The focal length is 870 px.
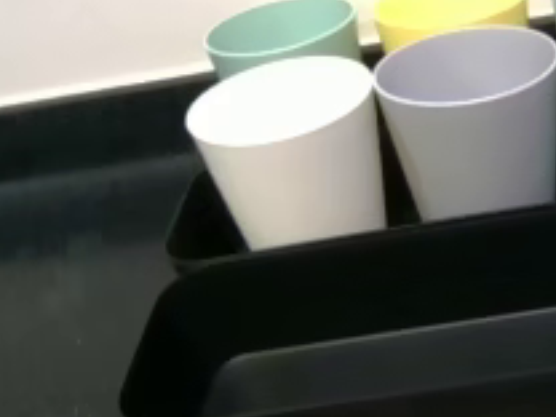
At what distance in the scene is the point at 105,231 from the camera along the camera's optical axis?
0.569m

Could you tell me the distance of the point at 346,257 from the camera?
384 millimetres

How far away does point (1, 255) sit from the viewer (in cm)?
57.8

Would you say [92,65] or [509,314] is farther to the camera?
[92,65]

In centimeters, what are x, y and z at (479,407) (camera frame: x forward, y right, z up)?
(30.1, 7.2, -7.1)

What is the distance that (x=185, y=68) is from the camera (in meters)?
0.649

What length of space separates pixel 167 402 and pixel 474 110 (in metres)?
0.175

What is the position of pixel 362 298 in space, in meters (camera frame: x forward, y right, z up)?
(0.393, 0.039, -0.041)

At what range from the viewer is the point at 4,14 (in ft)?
2.134

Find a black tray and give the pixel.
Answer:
[541,359]

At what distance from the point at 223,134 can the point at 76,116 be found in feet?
0.789

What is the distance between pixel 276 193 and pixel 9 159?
13.03 inches

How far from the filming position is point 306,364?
39.8 cm

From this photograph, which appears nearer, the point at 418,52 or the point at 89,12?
the point at 418,52

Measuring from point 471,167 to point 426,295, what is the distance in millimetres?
62

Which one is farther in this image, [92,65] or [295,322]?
[92,65]

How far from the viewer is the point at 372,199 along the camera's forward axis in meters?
0.416

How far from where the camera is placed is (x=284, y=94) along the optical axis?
445 millimetres
